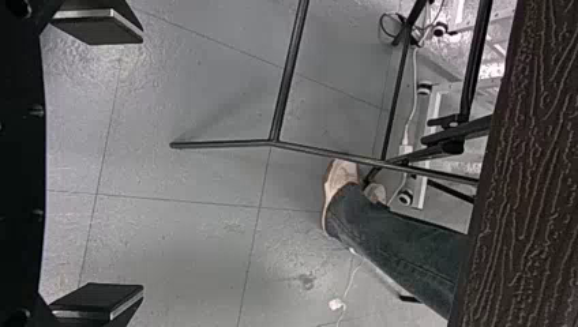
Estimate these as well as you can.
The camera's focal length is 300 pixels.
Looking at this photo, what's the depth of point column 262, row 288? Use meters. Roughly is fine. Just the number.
0.88
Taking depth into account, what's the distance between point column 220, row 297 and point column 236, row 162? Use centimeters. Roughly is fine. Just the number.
37
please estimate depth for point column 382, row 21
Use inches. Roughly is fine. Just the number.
41
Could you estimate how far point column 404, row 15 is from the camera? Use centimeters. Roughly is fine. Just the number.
111
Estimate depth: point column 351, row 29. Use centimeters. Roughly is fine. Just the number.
97
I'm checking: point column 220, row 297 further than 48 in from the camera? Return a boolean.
false
